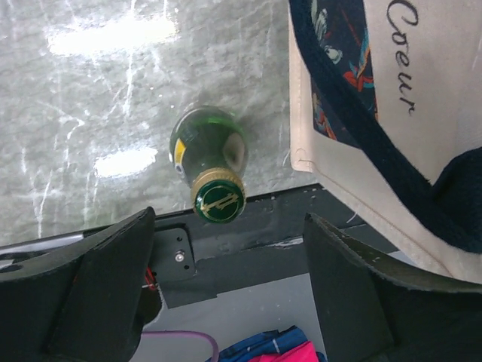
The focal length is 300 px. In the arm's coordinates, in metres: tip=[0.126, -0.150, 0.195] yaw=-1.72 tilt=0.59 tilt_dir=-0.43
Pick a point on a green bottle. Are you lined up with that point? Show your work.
Green bottle: pixel (208, 148)
Spot straight below the gripper: (228, 217)
Offset right in the image ~ -0.006 m
Offset up in the image ~ 0.026 m
Image right, in the arm's axes = (cos(yaw), sin(yaw)) = (cos(-1.72), sin(-1.72)) = (-0.149, -0.989)
Image up, in the arm's axes = (-sin(yaw), cos(yaw)) = (0.989, -0.149)
Move = offset right * image right + offset up * image up = -0.006 * (-0.149, -0.989) + 0.026 * (0.989, -0.149) = (0.027, 0.002) m
Goal = tip + move = (0.126, -0.150) + (0.027, 0.002) = (0.153, -0.148) m
Distance to move = sqrt(0.027**2 + 0.002**2) = 0.027 m
Lined up (within 0.02 m)? 0.027 >= 0.02, so no
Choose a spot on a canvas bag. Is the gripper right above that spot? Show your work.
Canvas bag: pixel (420, 92)
Spot straight below the gripper: (228, 217)
Offset right in the image ~ 0.089 m
Offset up in the image ~ 0.061 m
Image right, in the arm's axes = (cos(yaw), sin(yaw)) = (cos(-1.72), sin(-1.72)) = (-0.149, -0.989)
Image up, in the arm's axes = (-sin(yaw), cos(yaw)) = (0.989, -0.149)
Move = offset right * image right + offset up * image up = 0.089 * (-0.149, -0.989) + 0.061 * (0.989, -0.149) = (0.047, -0.097) m
Goal = tip + move = (0.126, -0.150) + (0.047, -0.097) = (0.173, -0.247) m
Distance to move = sqrt(0.047**2 + (-0.097)**2) = 0.108 m
Lined up (within 0.02 m)? 0.108 >= 0.02, so no
